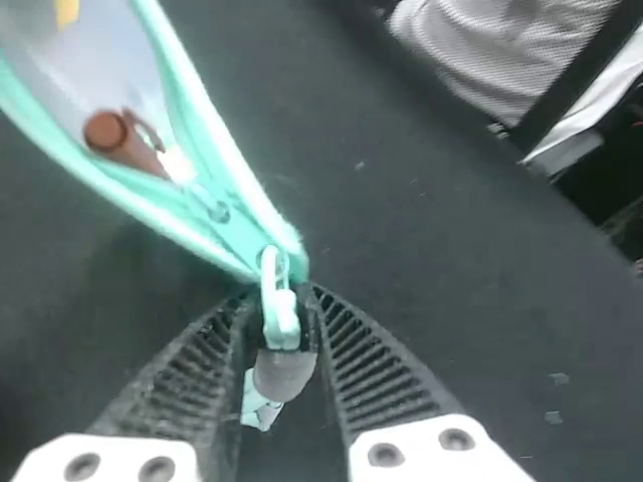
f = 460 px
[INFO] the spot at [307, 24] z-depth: 49.7 centimeters
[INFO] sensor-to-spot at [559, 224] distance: 45.0 centimeters
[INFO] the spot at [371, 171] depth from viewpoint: 39.9 centimeters
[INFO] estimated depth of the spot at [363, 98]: 45.5 centimeters
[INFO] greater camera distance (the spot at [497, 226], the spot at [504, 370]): The spot at [497, 226]
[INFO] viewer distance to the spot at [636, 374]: 37.3 centimeters
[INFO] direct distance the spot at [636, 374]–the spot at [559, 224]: 14.8 centimeters
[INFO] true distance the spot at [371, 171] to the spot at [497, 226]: 12.8 centimeters
